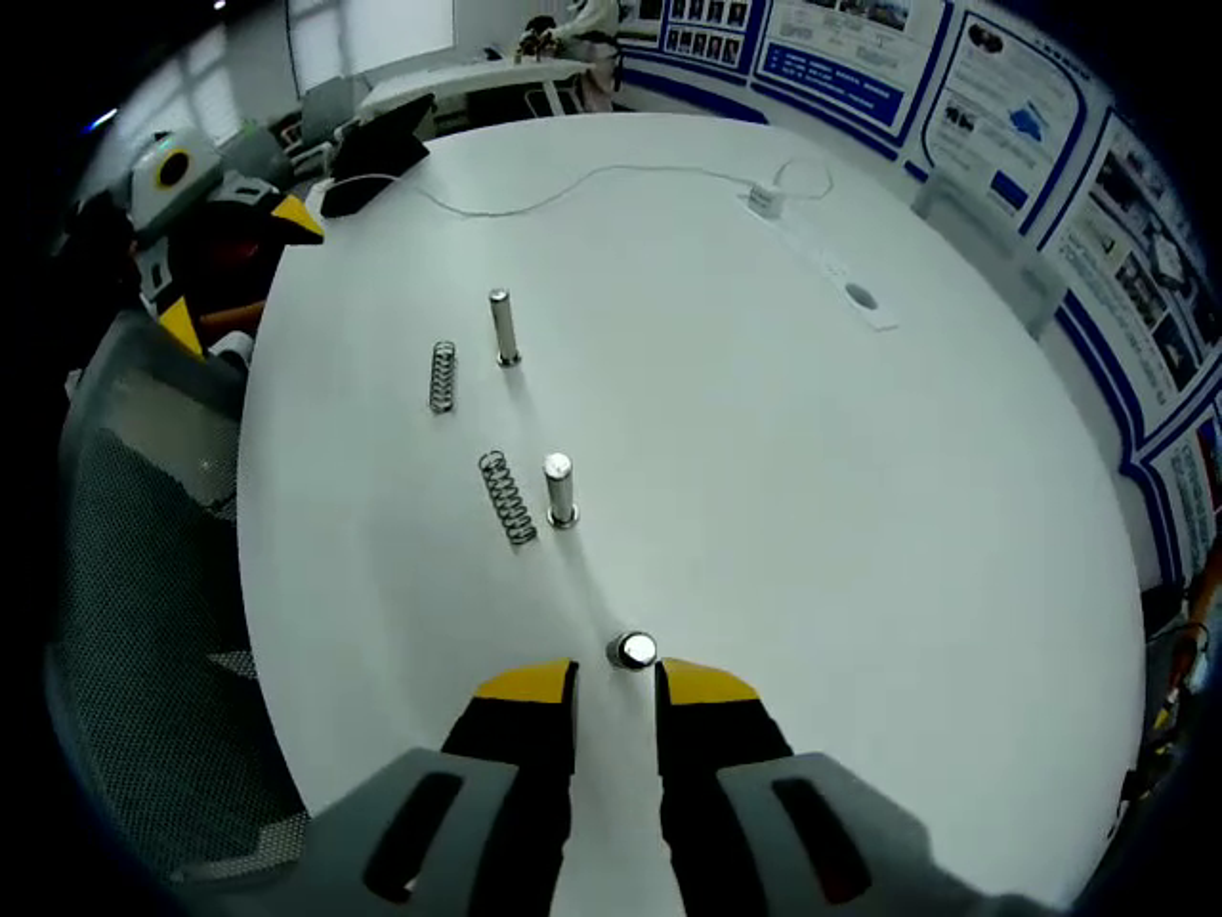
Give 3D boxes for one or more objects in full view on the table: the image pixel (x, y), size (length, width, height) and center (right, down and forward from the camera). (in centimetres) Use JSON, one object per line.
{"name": "silver metal pin", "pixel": [558, 469], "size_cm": [1.4, 1.2, 5.8], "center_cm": [-2.3, 1.9, 18.8]}
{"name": "silver metal pin", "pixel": [499, 298], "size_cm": [1.3, 1.3, 5.7], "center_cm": [-6.6, -7.8, 23.7]}

